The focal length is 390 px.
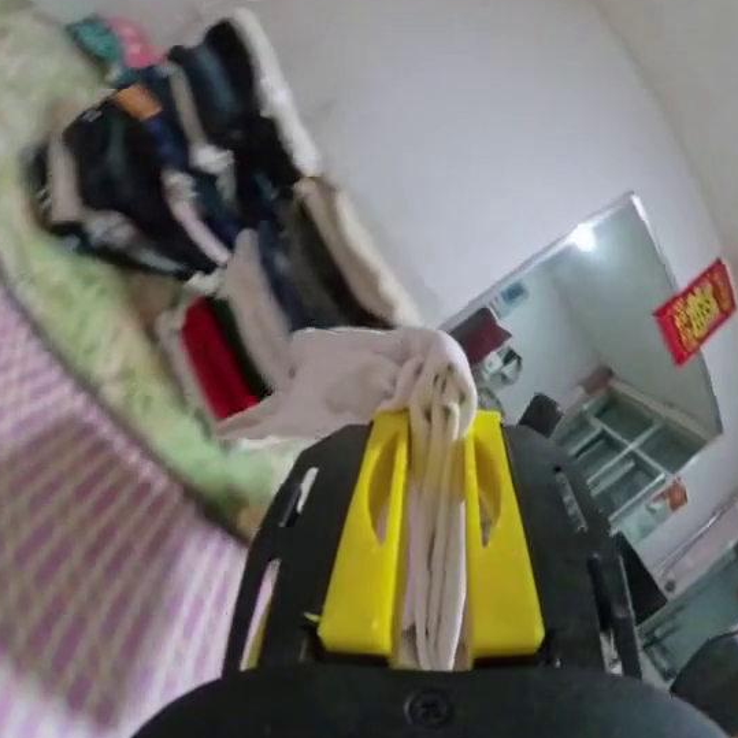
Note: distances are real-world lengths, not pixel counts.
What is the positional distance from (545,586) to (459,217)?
1650 millimetres

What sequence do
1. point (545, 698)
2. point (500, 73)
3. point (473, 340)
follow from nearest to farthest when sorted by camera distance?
point (545, 698), point (500, 73), point (473, 340)

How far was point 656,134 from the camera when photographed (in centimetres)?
133.0

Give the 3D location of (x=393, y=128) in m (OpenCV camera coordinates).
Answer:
(0.059, -0.977, 1.416)

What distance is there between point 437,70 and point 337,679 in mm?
1829

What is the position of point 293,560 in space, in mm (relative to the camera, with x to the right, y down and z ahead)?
(-17, 39, 74)

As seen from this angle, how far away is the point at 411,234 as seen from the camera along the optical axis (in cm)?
154.4

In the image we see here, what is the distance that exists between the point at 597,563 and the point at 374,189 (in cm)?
161.8

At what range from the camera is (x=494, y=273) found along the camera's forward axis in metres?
1.60

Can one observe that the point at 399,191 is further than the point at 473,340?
No

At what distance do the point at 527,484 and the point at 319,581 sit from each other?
0.05 m

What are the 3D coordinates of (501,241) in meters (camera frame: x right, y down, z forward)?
(0.552, -0.561, 1.558)

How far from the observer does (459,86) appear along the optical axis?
4.423ft

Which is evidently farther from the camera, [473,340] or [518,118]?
[473,340]

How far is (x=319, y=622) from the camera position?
0.06 metres

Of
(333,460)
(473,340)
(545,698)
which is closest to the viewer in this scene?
(545,698)

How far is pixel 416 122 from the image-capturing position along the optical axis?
1.41m

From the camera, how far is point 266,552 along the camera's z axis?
0.08 m

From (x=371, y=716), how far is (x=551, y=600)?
39mm

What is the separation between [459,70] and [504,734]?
6.083ft

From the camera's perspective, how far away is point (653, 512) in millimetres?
1994

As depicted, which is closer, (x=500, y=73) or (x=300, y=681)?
(x=300, y=681)

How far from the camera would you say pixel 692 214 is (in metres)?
1.43
